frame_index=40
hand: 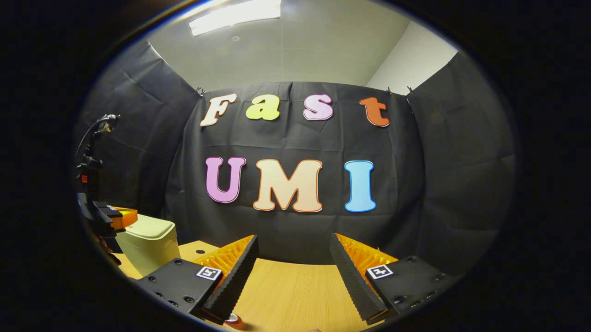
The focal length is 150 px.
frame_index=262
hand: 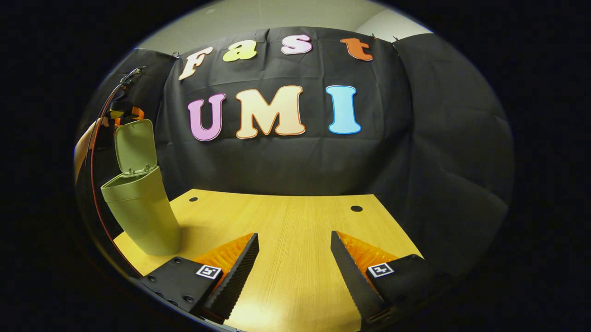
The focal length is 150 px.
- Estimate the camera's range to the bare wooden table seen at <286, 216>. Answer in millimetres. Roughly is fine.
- 588 mm
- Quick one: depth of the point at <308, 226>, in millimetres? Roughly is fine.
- 520 mm
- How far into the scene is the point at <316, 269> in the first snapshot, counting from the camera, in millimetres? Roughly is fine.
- 641 mm
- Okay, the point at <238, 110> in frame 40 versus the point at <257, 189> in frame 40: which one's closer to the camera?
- the point at <257, 189> in frame 40
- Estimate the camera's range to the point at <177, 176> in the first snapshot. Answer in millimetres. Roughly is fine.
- 864 mm
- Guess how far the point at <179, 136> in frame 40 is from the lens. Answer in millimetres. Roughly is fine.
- 889 mm
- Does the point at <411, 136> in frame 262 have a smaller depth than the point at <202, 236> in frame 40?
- yep
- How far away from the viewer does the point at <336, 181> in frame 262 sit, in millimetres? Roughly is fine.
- 774 mm
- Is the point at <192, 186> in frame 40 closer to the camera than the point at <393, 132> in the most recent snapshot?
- nope
